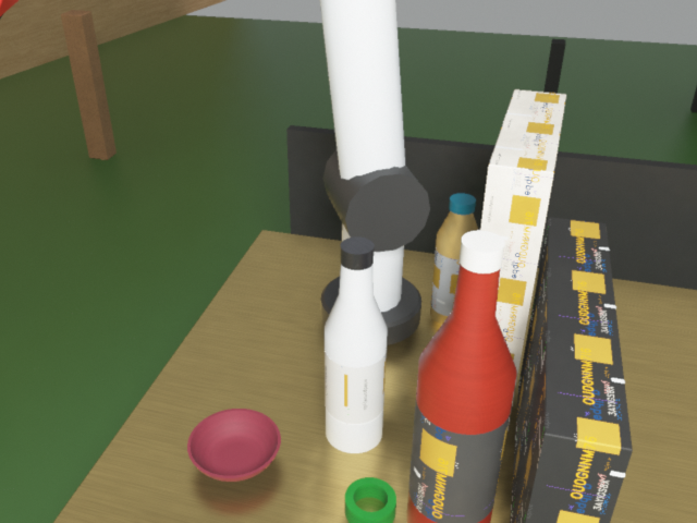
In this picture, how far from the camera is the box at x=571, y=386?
~51 centimeters
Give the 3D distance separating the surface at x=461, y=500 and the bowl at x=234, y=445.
~25 centimeters
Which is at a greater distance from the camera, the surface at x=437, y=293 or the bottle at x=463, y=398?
the surface at x=437, y=293
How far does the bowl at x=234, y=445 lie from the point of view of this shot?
~74 centimeters
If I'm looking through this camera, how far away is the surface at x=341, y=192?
~80 centimeters
